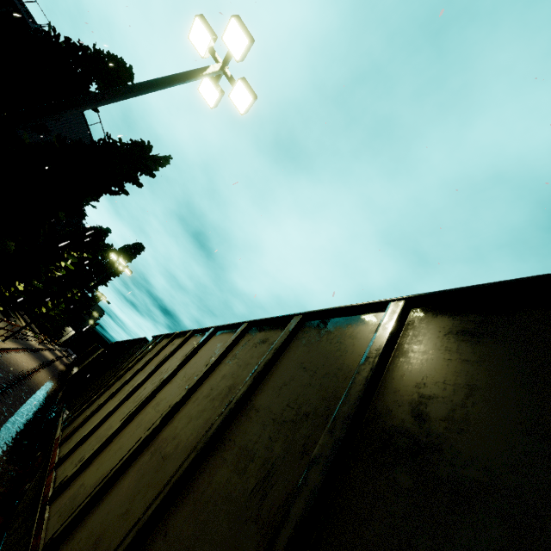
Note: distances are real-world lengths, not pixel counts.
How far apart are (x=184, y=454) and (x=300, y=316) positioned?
1600 mm

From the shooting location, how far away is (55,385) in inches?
861

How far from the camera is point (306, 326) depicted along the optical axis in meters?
2.83

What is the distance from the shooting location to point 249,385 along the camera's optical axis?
7.90 feet

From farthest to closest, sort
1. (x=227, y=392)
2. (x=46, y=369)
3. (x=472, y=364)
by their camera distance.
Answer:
1. (x=46, y=369)
2. (x=227, y=392)
3. (x=472, y=364)

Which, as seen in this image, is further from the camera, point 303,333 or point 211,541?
point 303,333

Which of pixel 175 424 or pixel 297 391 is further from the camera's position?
pixel 175 424

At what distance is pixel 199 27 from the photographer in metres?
7.34

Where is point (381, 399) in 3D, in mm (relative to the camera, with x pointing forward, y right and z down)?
(1532, 591, 692)

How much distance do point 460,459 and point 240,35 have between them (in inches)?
353

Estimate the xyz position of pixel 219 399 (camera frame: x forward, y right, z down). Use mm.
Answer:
(2699, -544, 1219)

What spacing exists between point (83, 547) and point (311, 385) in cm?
219

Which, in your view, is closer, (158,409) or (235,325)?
(158,409)

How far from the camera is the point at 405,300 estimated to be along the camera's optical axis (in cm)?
200

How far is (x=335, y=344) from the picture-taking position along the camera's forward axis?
7.36ft

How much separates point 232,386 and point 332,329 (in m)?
1.17

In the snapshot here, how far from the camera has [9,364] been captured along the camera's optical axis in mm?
15711

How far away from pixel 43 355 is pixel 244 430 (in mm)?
41594

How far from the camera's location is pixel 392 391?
1.54 meters

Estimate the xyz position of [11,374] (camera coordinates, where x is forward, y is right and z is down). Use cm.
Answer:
(1413, -1354, 510)

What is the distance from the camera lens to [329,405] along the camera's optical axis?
5.71 feet

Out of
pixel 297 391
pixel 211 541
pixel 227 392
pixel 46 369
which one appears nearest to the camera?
pixel 211 541

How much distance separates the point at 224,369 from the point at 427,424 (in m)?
2.39
